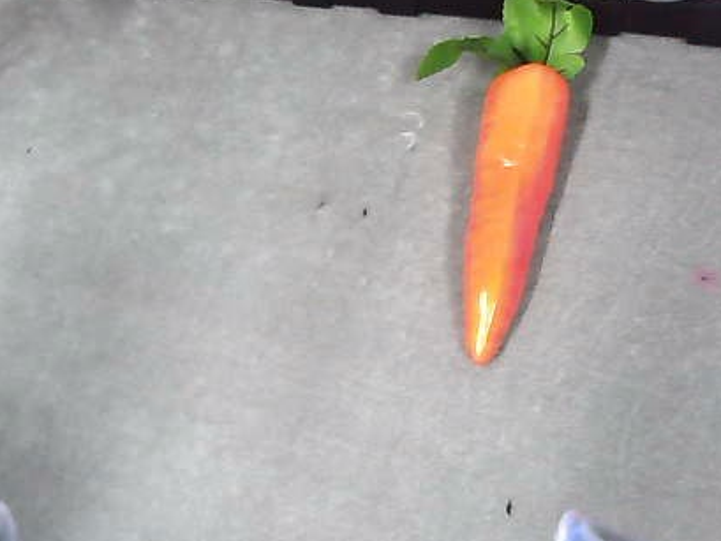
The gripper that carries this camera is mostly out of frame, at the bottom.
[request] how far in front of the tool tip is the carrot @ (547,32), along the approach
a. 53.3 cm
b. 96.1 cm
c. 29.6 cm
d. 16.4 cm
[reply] c.
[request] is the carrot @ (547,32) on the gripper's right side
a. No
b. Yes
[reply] b.
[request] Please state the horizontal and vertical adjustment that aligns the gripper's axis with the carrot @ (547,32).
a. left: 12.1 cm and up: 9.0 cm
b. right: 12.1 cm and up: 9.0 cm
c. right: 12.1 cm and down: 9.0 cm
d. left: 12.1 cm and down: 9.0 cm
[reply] b.
